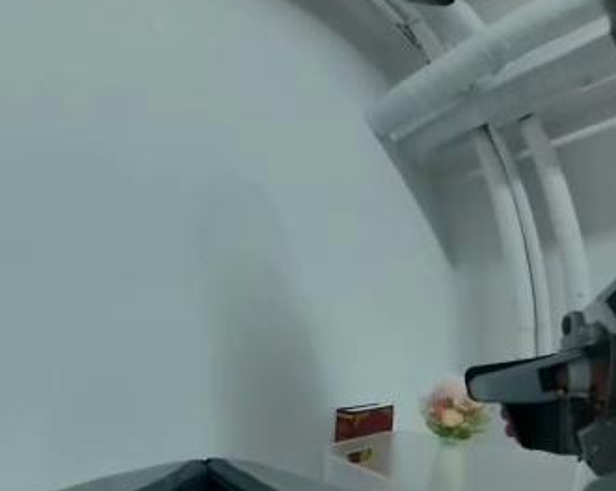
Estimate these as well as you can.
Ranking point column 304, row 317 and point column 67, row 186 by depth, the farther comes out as point column 304, row 317.
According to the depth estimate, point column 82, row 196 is 371 mm from the camera.
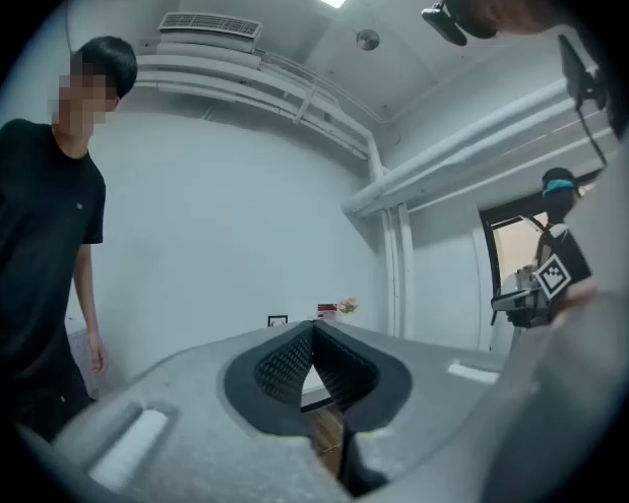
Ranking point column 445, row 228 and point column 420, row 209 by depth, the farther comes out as point column 420, row 209.
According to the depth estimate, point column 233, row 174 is 1151 mm from the camera.
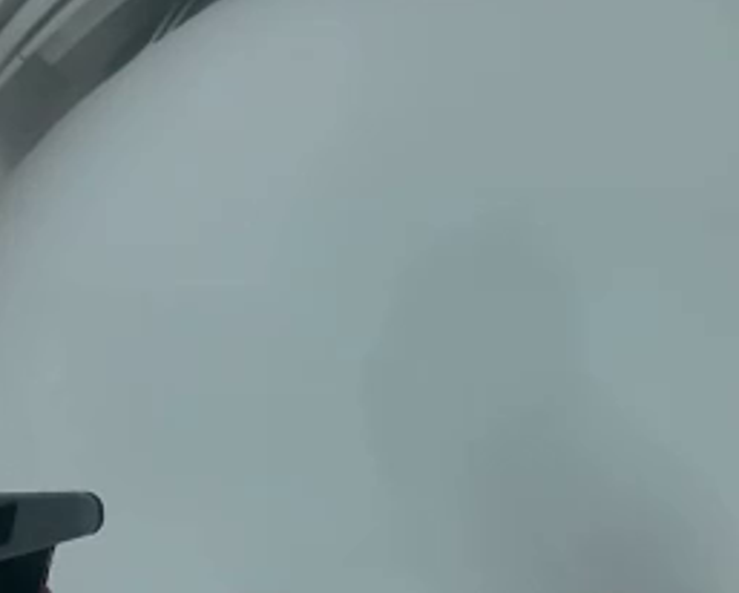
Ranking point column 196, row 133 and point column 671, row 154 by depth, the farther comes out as point column 196, row 133.
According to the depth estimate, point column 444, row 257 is 544 mm from the camera.
